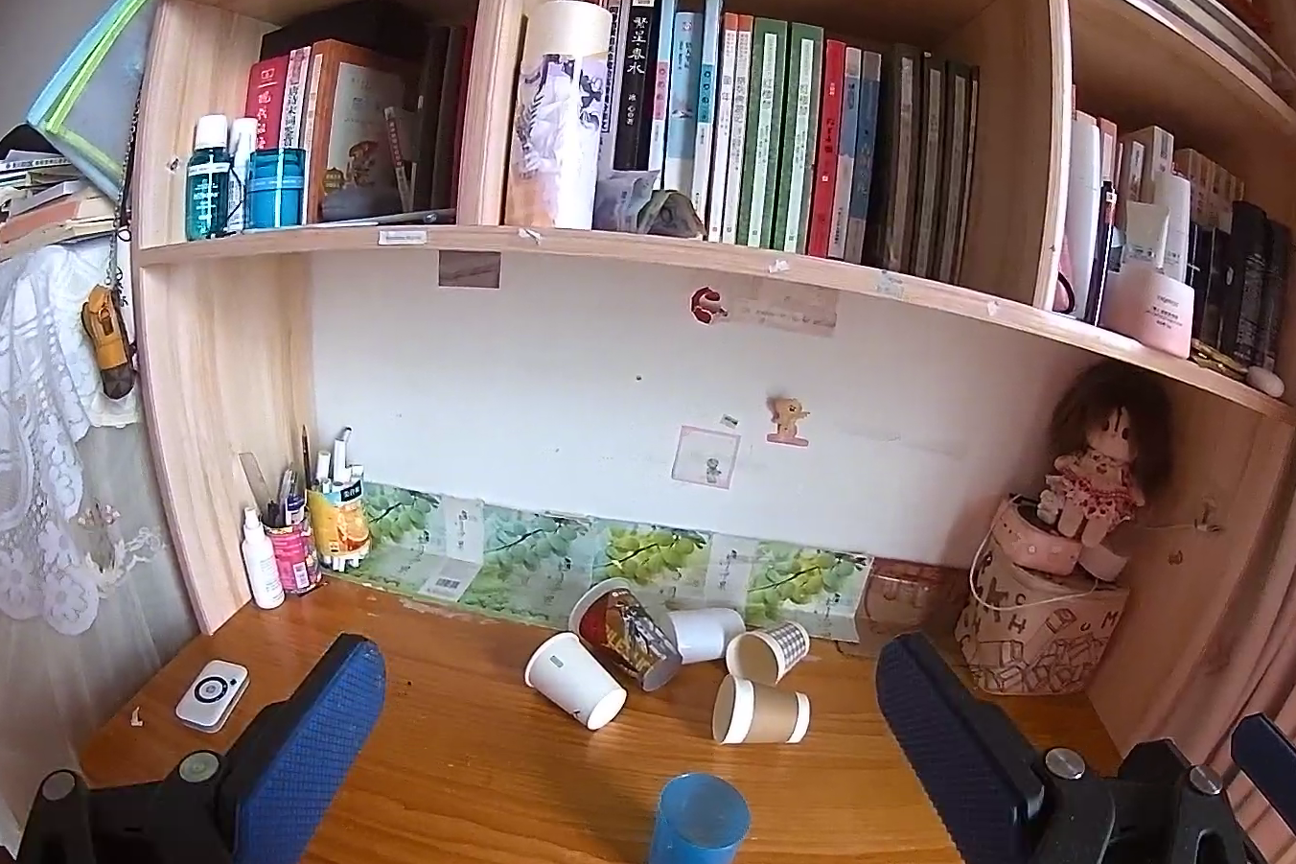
Say which is more distant from the camera: the white cup @ (567, 674) or the blue cup @ (700, 817).
the white cup
Please determine how far apart the blue cup @ (700, 817) and the white cup @ (567, 674) are.
0.227 m
If you measured the white cup @ (567, 674) with a tape, what would you get along its longest side?
0.103 m
